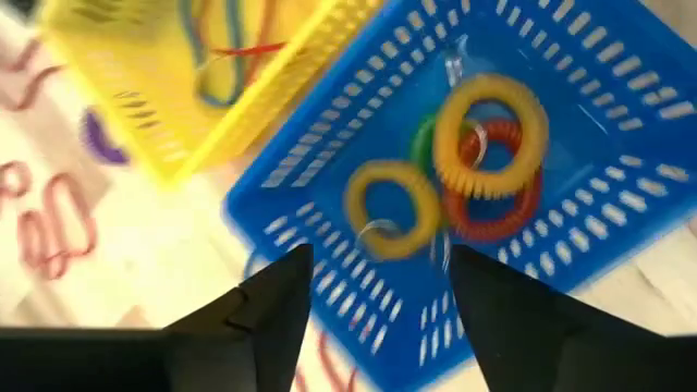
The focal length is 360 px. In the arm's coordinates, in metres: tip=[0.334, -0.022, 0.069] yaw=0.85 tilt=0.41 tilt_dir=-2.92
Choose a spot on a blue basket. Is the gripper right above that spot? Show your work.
Blue basket: at (603, 63)
Going straight down, the gripper lands at: (415, 221)
Offset right in the image: about 0.066 m
Offset up in the image: about 0.064 m
Image right, in the arm's axes = (cos(yaw), sin(yaw)) = (cos(0.85), sin(0.85)) = (0.660, 0.751)
Image up, in the arm's axes = (-sin(yaw), cos(yaw)) = (-0.751, 0.660)
Move = offset right * image right + offset up * image up = 0.066 * (0.660, 0.751) + 0.064 * (-0.751, 0.660) = (-0.005, 0.092) m
Goal = tip + move = (0.334, -0.022) + (-0.005, 0.092) = (0.329, 0.070) m
Length of the move = sqrt((-0.005)^2 + 0.092^2) = 0.092 m
Lined up (within 0.02 m)? 0.092 >= 0.02, so no
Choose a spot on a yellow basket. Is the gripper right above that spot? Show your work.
Yellow basket: at (120, 39)
Going straight down, the gripper lands at: (415, 221)
Offset right in the image: about -0.166 m
Offset up in the image: about 0.095 m
Image right, in the arm's axes = (cos(yaw), sin(yaw)) = (cos(0.85), sin(0.85)) = (0.660, 0.751)
Image up, in the arm's axes = (-sin(yaw), cos(yaw)) = (-0.751, 0.660)
Move = offset right * image right + offset up * image up = -0.166 * (0.660, 0.751) + 0.095 * (-0.751, 0.660) = (-0.181, -0.062) m
Goal = tip + move = (0.334, -0.022) + (-0.181, -0.062) = (0.153, -0.084) m
Length of the move = sqrt((-0.181)^2 + (-0.062)^2) = 0.191 m
Lined up (within 0.02 m)? 0.191 >= 0.02, so no
